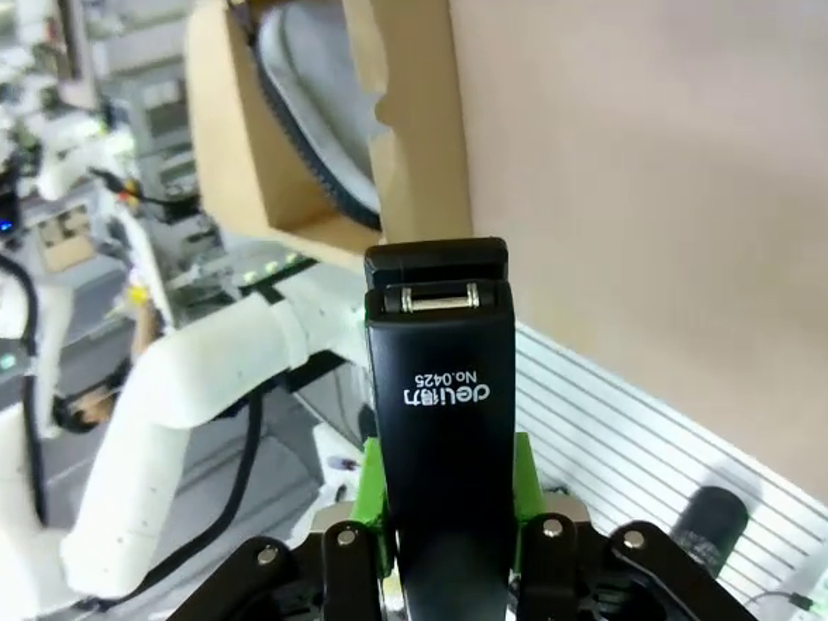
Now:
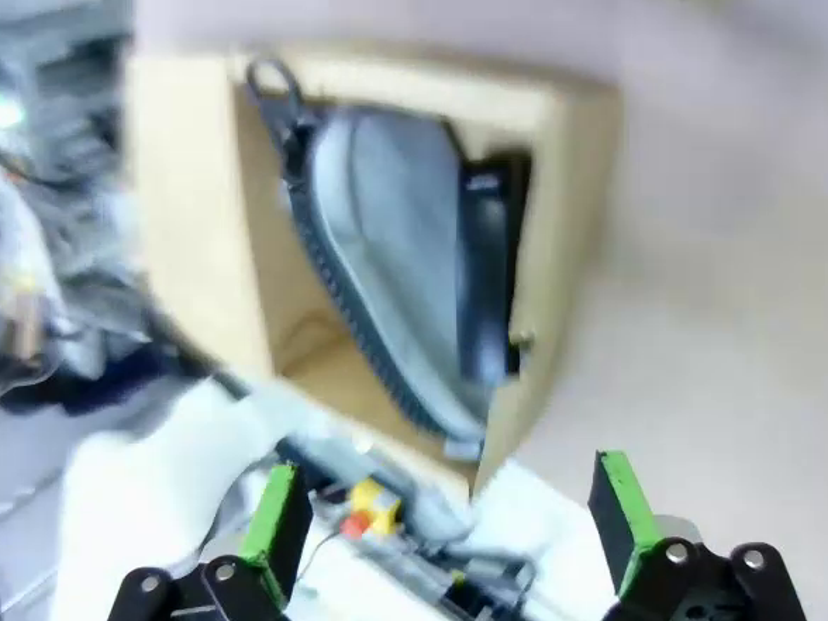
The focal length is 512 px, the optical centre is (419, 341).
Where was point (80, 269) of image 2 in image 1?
[187, 281]
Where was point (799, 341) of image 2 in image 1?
[629, 54]
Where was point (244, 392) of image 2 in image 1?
[283, 297]
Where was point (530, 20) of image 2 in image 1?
out of view
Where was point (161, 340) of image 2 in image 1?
hidden
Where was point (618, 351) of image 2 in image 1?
[506, 132]
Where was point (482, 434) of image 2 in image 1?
[389, 207]
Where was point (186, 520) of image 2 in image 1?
[214, 391]
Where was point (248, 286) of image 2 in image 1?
[248, 153]
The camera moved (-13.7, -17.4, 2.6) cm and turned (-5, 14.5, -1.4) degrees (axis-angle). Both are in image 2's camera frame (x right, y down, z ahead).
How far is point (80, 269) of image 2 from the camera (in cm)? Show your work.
Same point in image 1: (187, 281)
Lens distortion: too large to triangulate
Depth by eye: about 195.0 cm
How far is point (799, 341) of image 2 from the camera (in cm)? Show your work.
Same point in image 1: (629, 54)
Lens distortion: too large to triangulate
Depth by eye: about 21.2 cm
